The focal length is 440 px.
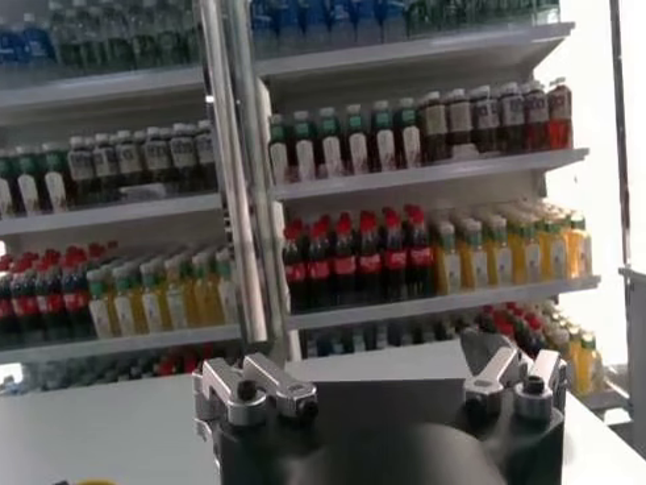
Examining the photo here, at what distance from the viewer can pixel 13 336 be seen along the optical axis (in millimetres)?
1311

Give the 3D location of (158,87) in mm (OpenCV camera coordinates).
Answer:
(-443, -420, 1236)

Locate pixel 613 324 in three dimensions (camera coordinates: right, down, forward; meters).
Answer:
(1.044, 0.295, 1.461)

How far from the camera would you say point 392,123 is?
1.20 m

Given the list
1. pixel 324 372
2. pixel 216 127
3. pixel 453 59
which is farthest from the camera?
pixel 453 59

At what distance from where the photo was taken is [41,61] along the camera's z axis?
1.29 m

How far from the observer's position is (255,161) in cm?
123.2

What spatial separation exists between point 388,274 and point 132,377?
83.4 centimetres

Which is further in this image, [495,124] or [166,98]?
[166,98]

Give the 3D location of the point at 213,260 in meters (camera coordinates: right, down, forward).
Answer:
(-0.305, 0.050, 1.272)

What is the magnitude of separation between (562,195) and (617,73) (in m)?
0.52

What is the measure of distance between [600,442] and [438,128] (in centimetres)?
93.5

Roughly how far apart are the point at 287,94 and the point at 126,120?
1.787 ft

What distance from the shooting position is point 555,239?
112.9 cm

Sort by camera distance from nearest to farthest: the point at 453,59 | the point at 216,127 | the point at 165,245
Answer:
the point at 216,127, the point at 453,59, the point at 165,245

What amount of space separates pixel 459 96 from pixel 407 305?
23.01 inches

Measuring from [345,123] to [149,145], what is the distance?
1.781 ft

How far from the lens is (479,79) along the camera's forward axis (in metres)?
1.45

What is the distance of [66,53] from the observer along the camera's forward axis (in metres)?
1.28

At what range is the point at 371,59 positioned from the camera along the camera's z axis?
1.19m

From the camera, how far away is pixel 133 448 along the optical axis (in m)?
0.51

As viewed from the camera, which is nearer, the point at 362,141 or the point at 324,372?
the point at 324,372

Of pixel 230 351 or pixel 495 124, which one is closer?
pixel 495 124
